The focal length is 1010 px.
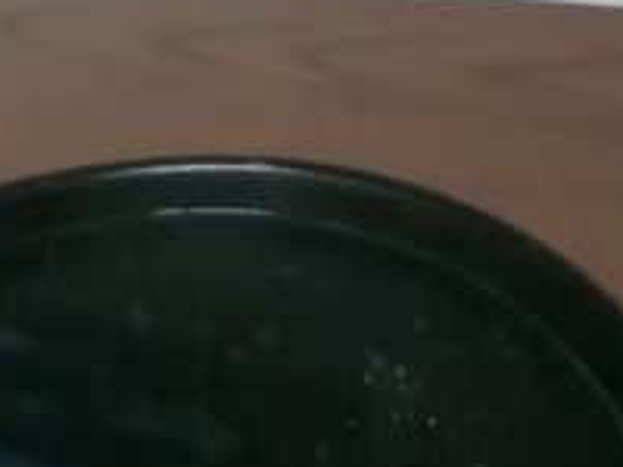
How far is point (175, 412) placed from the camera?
1.107ft

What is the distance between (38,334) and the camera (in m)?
0.38

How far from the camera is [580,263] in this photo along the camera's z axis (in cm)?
38.8

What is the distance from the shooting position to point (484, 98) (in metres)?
0.50

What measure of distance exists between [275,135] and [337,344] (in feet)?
0.52

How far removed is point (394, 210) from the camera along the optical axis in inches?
15.65

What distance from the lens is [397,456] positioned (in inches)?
12.32

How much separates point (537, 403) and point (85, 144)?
269mm

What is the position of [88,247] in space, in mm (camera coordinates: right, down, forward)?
(-87, 4, 414)

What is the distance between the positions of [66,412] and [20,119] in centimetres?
22.6

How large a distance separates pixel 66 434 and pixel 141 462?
29 millimetres

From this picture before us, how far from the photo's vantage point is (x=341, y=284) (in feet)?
1.25

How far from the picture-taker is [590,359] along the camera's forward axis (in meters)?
0.33

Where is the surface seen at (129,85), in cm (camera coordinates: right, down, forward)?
(-9.6, -8.0, 54.4)

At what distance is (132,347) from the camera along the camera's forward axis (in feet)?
1.20

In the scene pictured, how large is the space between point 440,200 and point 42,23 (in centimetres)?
33.2

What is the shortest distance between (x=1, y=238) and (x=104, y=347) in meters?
0.08

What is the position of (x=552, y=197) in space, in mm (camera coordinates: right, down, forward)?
(104, -15, 426)
